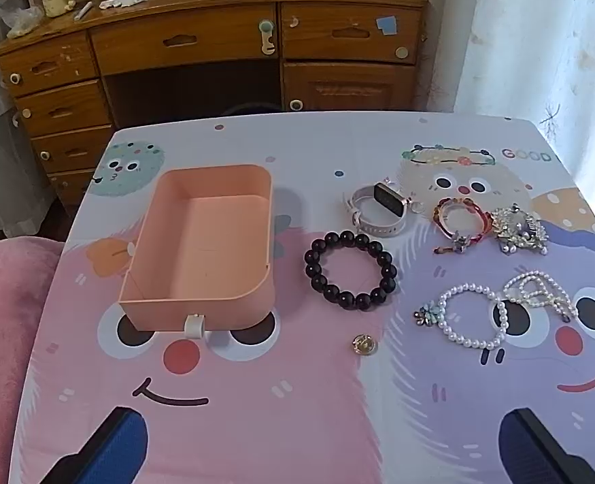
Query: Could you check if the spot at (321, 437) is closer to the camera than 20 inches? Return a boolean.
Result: True
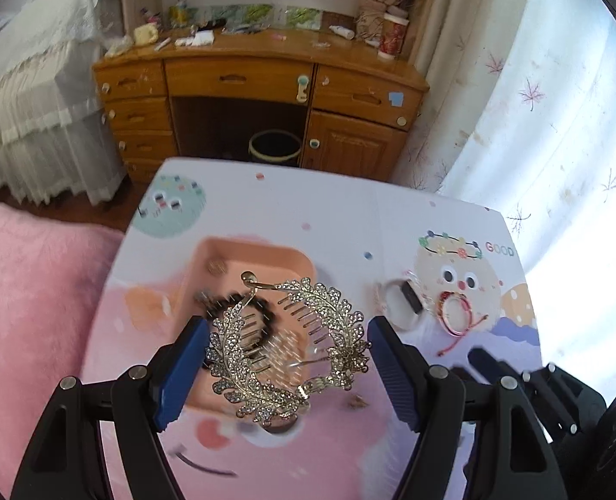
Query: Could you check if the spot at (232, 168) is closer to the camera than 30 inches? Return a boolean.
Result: True
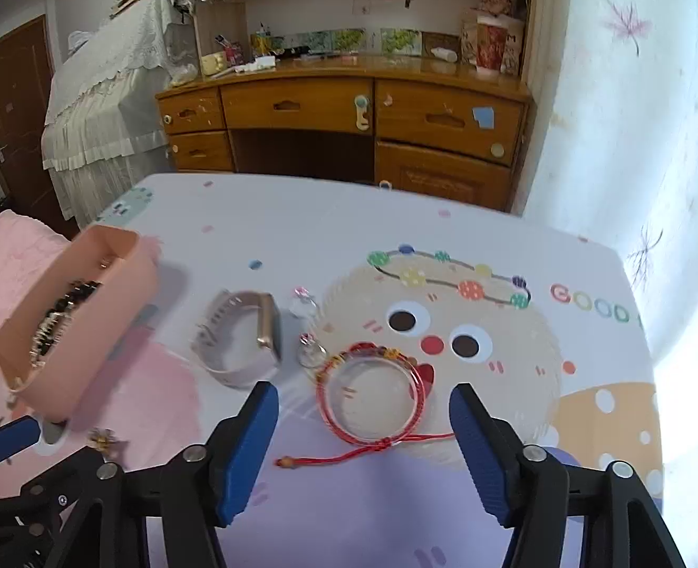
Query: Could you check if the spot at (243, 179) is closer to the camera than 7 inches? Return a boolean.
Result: False
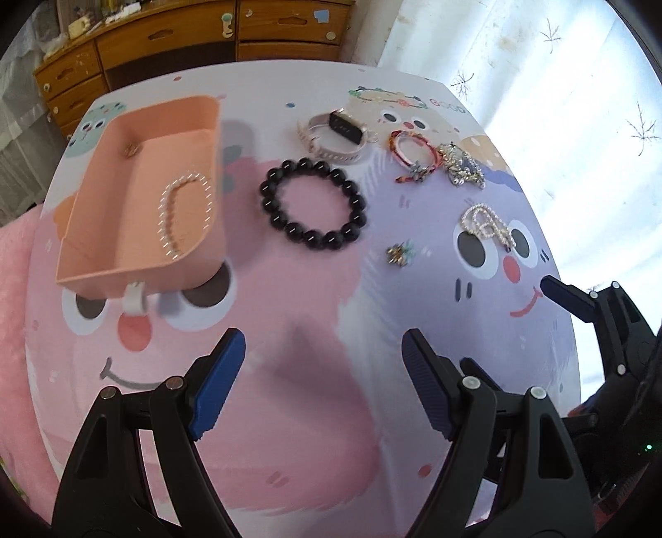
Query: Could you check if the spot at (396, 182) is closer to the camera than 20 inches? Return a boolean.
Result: True
